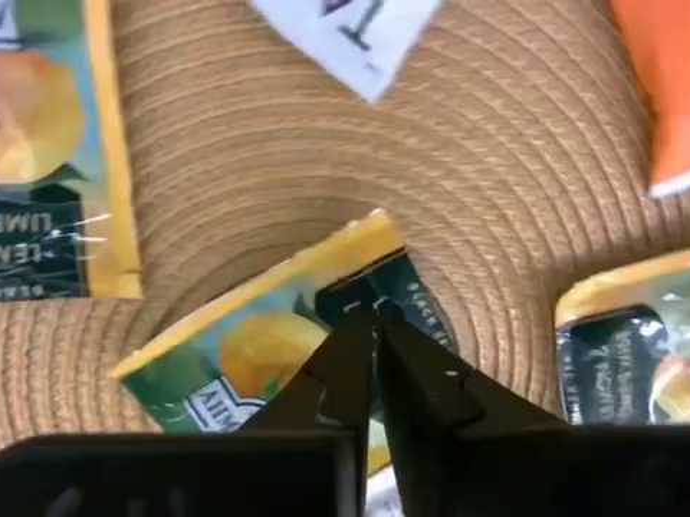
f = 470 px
Need depth of the round woven mat at (509,171) from the camera. No need to be exact. Spell it out.
Answer: Five inches.
In the actual world, the round woven mat at (509,171) is how far from point (157,35)? No need to be exact. Spell it out.
Answer: Four inches.
Find the distance between point (143,405) and the camera. No need to be exact. Spell it out.
Answer: Five inches.
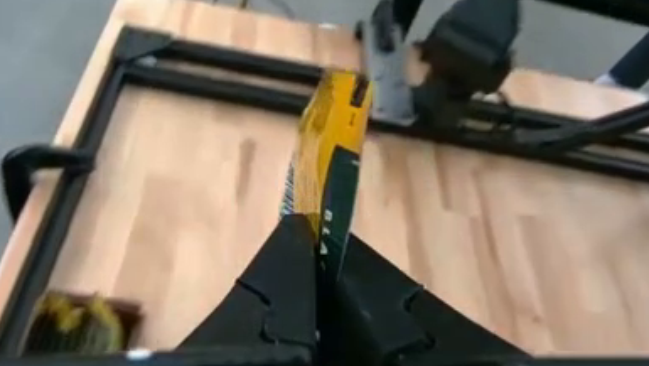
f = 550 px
Need depth of the green-and-yellow sachet at (326,167) from the camera. No need to be exact. Spell it out.
Answer: Four inches.
In the actual world, point (149,103) is how far from the green-and-yellow sachet at (326,167)? No need to be exact. Spell it out.
Answer: Twenty inches.
Find the distance between point (530,44) and the camera. No need to be exact. Spell it out.
Answer: Eighty-seven inches.
